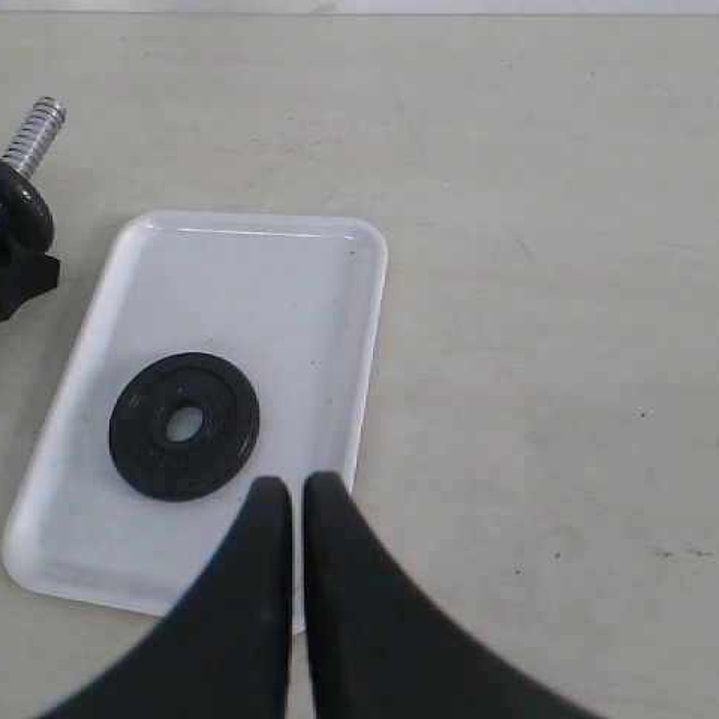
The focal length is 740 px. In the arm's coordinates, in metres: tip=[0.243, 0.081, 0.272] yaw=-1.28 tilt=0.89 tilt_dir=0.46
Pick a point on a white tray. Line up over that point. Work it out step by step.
White tray: at (274, 295)
Going straight down, the gripper lands at: (393, 679)
Gap right in the image ≈ -0.065 m
Gap up in the image ≈ 0.229 m
Image right, in the arm's axes = (cos(yaw), sin(yaw)) = (cos(-1.28), sin(-1.28)) = (0.287, -0.958)
Image up, in the arm's axes = (-sin(yaw), cos(yaw)) = (0.958, 0.287)
Move = gap right · image right + gap up · image up = -0.065 · (0.287, -0.958) + 0.229 · (0.958, 0.287) = (0.201, 0.128) m
Goal = tip + move = (0.243, 0.081) + (0.201, 0.128) = (0.444, 0.209) m
Distance to move = √(0.201² + 0.128²) = 0.238 m
Lined up before the move (within 0.02 m)? 0.238 ≥ 0.02, so no
